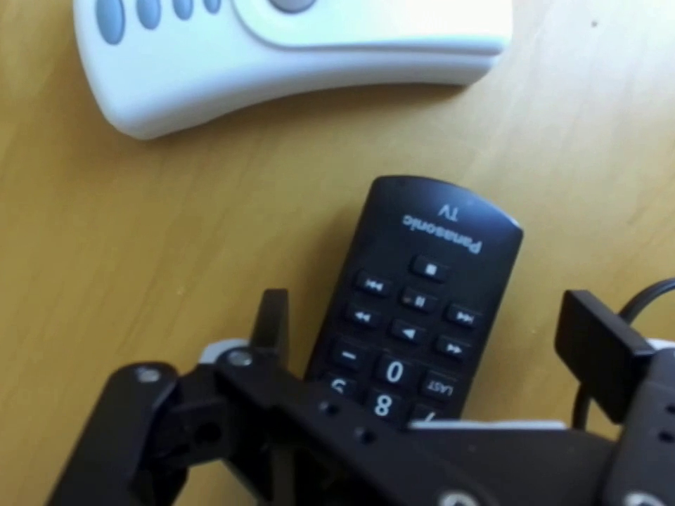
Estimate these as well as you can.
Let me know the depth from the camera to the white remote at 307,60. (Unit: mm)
Roughly 147 mm.
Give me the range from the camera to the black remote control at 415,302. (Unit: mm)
156 mm from the camera.
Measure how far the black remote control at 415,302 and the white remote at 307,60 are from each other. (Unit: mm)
It's about 77 mm.
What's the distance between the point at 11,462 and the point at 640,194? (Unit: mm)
Around 237 mm.
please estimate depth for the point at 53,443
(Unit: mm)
169 mm.
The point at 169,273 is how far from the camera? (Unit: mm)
That's 174 mm.
